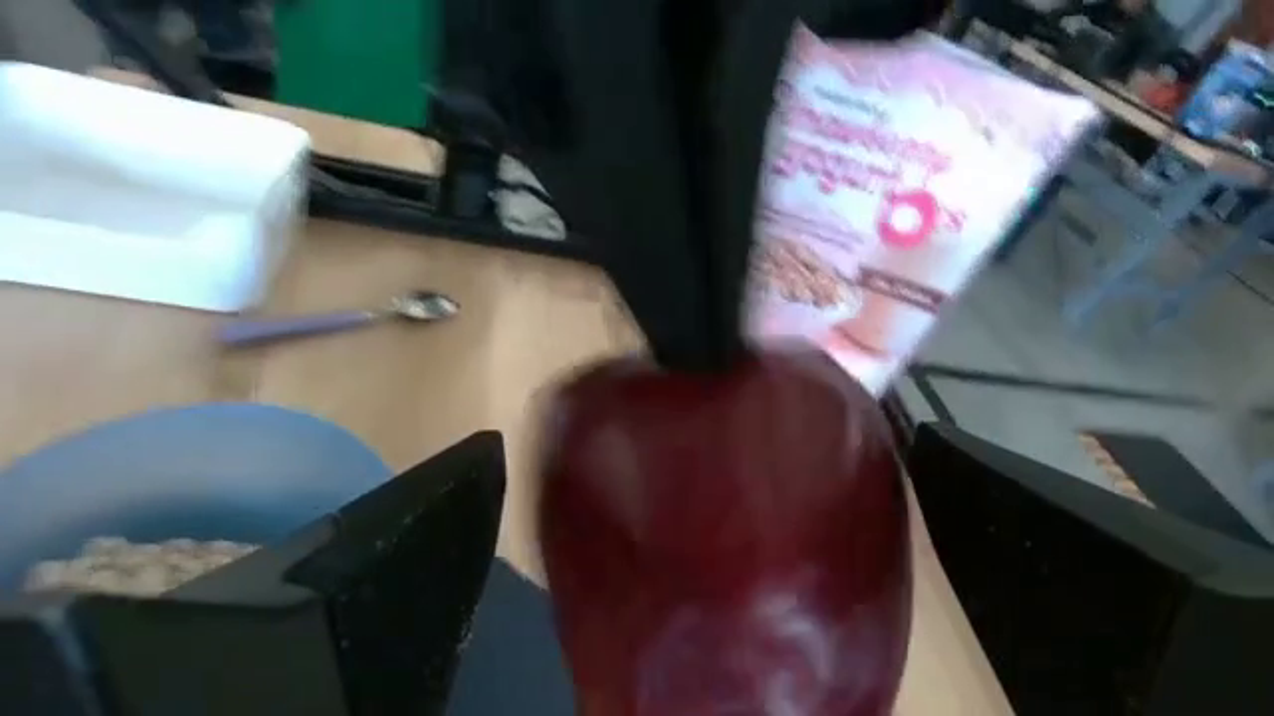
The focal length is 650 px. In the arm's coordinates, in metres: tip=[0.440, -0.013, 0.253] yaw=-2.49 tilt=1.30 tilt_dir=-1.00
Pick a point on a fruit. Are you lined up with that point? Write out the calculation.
Fruit: pixel (727, 520)
Going straight down, the gripper lands at: (696, 467)
Gap right in the image: about -0.001 m
Gap up in the image: about -0.019 m
Image right, in the arm's axes = (cos(yaw), sin(yaw)) = (cos(-2.49), sin(-2.49)) = (-0.795, -0.606)
Image up, in the arm's axes = (-sin(yaw), cos(yaw)) = (0.606, -0.795)
Move = gap right * image right + gap up * image up = -0.001 * (-0.795, -0.606) + (-0.019) * (0.606, -0.795) = (-0.011, 0.016) m
New position = tip + move = (0.440, -0.013) + (-0.011, 0.016) = (0.429, 0.003) m
Distance to move = sqrt((-0.011)^2 + 0.016^2) = 0.019 m
Lined up (within 0.02 m)? 0.019 < 0.02, so yes
